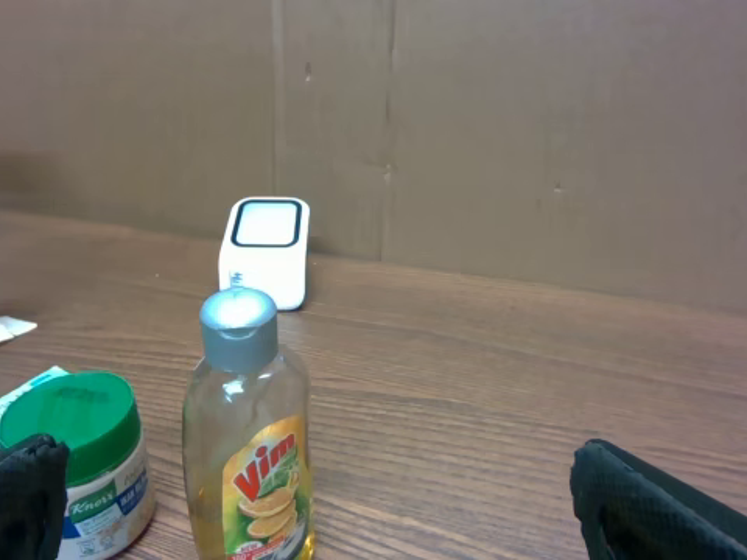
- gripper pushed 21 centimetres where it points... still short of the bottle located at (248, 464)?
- no
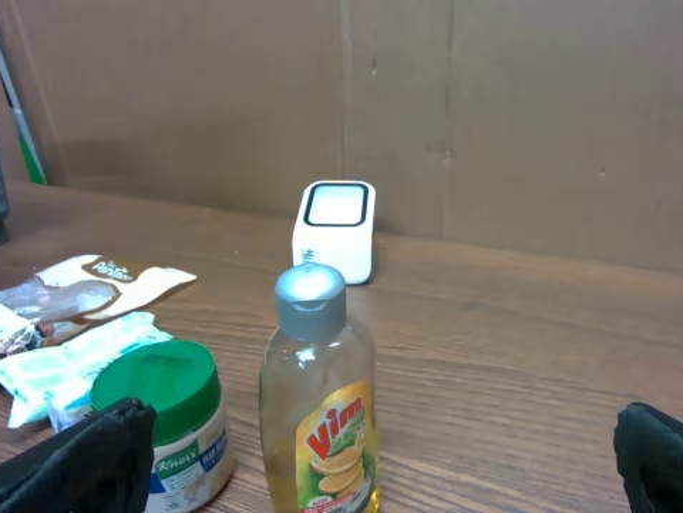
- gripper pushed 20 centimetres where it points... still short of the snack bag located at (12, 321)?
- yes
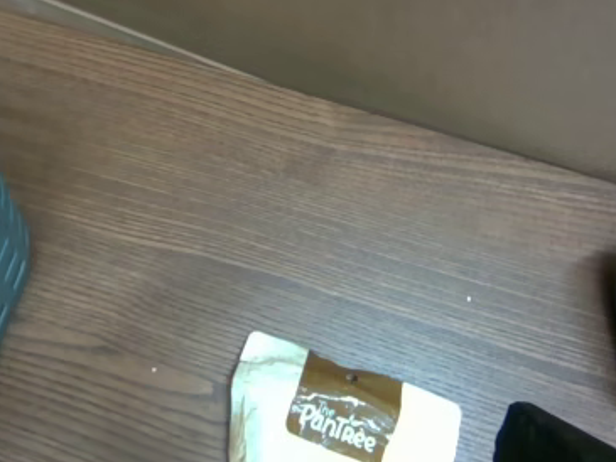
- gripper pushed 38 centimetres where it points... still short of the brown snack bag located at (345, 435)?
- no
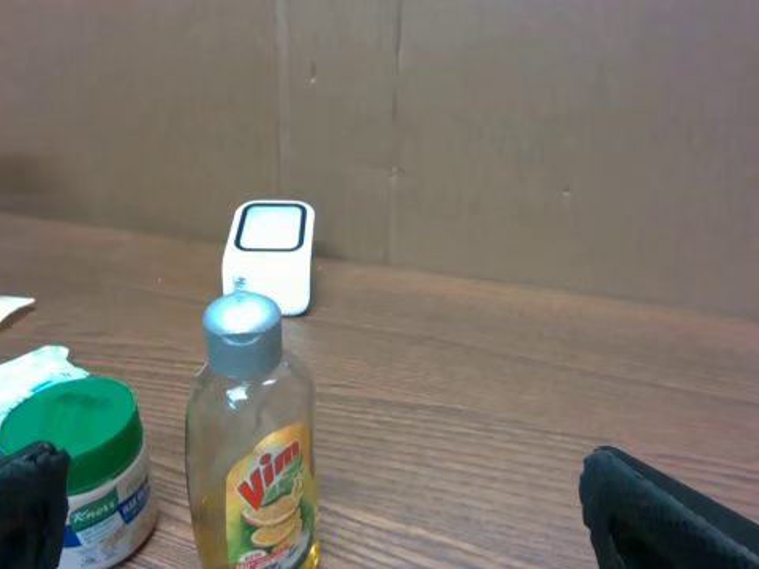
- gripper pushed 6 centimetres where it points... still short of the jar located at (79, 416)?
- yes
